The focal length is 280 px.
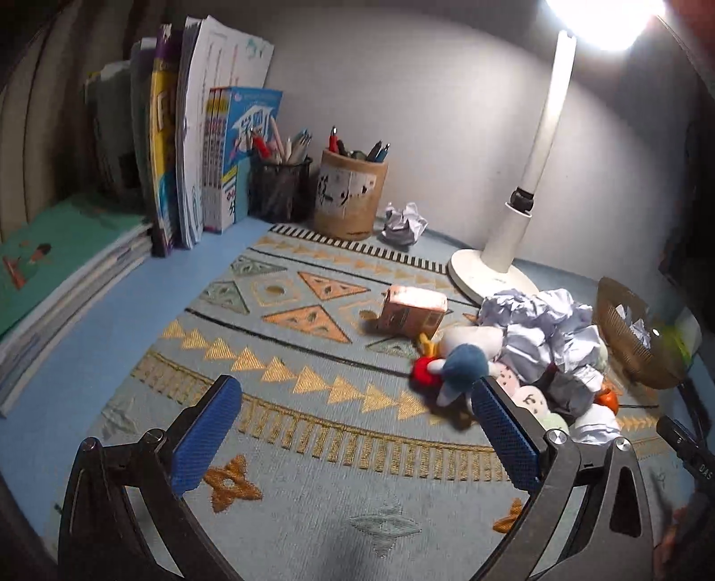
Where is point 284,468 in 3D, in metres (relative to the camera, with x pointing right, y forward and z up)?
(-0.045, 0.147, -0.109)

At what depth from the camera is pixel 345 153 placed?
345mm

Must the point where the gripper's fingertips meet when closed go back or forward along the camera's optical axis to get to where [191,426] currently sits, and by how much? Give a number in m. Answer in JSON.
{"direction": "back", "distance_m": 0.061}

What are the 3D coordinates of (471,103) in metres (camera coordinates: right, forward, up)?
(0.181, 0.317, 0.301)

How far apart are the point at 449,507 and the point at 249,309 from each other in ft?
0.796

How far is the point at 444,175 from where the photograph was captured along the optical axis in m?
0.396

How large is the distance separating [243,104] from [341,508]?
0.431 metres

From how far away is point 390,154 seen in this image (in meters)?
0.393

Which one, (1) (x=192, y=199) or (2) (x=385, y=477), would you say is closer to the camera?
(2) (x=385, y=477)

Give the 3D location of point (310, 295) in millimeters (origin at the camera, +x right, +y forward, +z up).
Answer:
(-47, 288, 3)

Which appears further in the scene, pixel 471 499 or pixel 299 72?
pixel 299 72

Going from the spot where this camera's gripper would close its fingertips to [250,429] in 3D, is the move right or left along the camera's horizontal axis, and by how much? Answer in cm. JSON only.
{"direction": "left", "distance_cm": 7.1}

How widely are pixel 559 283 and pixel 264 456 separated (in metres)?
0.560

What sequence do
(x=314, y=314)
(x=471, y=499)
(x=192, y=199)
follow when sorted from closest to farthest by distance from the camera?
(x=471, y=499), (x=314, y=314), (x=192, y=199)

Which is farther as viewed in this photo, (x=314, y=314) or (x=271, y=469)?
(x=314, y=314)

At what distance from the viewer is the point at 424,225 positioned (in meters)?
0.386

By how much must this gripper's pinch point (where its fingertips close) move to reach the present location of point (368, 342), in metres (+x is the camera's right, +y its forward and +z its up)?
(0.013, 0.119, -0.006)

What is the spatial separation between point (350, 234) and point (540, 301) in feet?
0.886

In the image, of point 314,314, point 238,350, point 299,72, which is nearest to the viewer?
point 238,350

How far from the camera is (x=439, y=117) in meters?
0.343

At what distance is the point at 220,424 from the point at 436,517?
0.489 ft

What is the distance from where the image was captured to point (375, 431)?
181 mm

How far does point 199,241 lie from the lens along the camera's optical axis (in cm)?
33.6

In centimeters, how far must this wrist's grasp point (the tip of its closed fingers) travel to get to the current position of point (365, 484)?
8.7

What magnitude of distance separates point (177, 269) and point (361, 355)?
0.781 ft

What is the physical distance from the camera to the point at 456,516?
0.431ft

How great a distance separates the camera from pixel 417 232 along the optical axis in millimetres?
383
